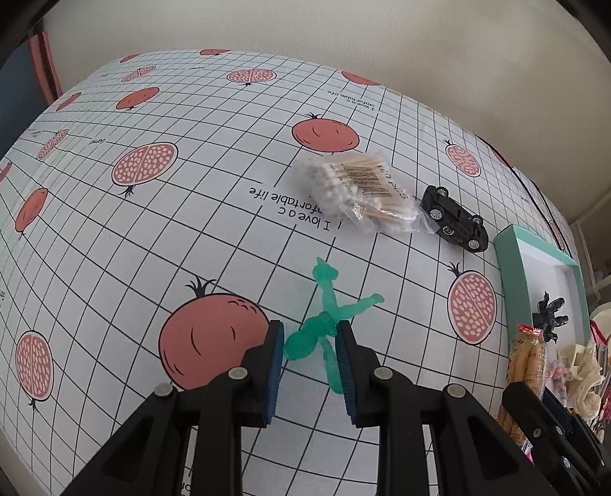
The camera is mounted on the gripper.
Between pixel (312, 111) and pixel (120, 360), what's the distance in centimetres? Format: JSON
Answer: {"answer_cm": 30}
In this picture, how far from the camera is pixel (104, 218) in centimetres? Format: JSON
Answer: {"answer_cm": 15}
Let me know whether pixel (104, 333) is farther from the camera than 20 cm. Format: JSON
Answer: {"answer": false}
Pick the farther one: pixel (174, 449) or pixel (469, 90). Format: JSON
Answer: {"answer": "pixel (469, 90)"}
Given pixel (312, 111) and pixel (336, 474), return the one closer to the camera. Format: JSON
Answer: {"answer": "pixel (336, 474)"}
